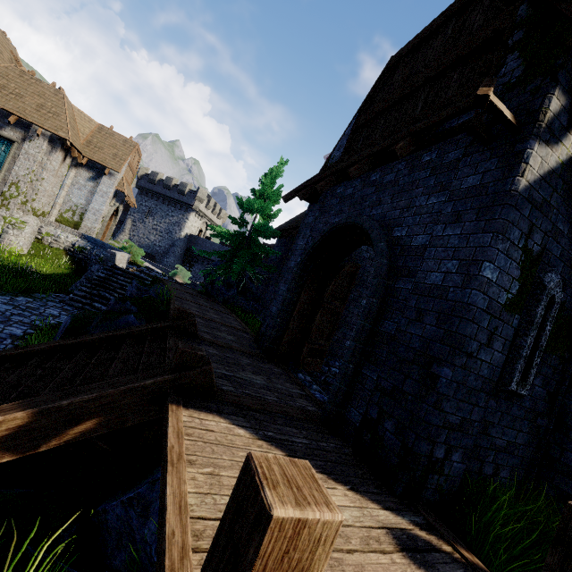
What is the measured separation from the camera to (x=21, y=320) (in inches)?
350

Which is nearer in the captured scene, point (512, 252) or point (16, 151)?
point (512, 252)

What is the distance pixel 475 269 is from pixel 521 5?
4.47m

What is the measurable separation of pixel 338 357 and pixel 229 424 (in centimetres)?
670

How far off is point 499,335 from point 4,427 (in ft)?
19.3

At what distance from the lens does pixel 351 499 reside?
9.71 feet

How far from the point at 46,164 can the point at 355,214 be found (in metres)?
21.6

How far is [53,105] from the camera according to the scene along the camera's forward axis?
18719mm

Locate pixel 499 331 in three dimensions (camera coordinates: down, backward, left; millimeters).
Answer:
(573, -3629, -2705)

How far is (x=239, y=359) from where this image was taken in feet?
21.2

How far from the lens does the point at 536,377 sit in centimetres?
442

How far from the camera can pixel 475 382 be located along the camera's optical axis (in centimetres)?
357

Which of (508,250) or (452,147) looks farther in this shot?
(452,147)

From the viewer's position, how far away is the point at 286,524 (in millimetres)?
1005

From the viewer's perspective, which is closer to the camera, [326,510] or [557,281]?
[326,510]

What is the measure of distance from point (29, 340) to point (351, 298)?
30.0 ft

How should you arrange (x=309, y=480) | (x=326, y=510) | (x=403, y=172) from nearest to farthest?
(x=326, y=510)
(x=309, y=480)
(x=403, y=172)

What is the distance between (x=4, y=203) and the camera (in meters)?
17.7

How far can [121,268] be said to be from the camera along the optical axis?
49.3 feet

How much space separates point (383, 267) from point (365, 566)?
3695mm

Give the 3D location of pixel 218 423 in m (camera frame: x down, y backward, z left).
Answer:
(1.63, -3.39, 0.80)

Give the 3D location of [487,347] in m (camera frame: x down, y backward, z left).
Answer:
(0.77, -3.58, -2.52)

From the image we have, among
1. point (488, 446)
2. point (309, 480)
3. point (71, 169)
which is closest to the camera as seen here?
point (309, 480)
